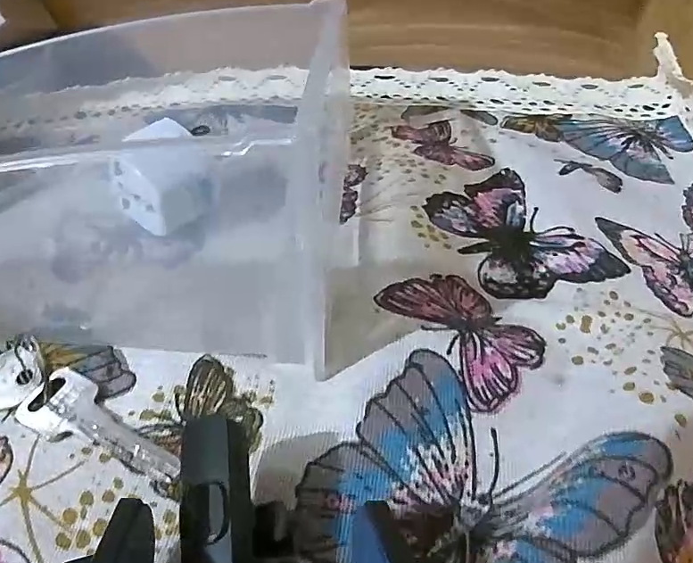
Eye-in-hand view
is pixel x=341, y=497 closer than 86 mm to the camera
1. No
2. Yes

1

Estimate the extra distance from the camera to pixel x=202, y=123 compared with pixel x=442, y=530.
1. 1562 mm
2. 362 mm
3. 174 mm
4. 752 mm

3

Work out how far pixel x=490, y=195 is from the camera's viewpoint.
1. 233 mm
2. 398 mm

1

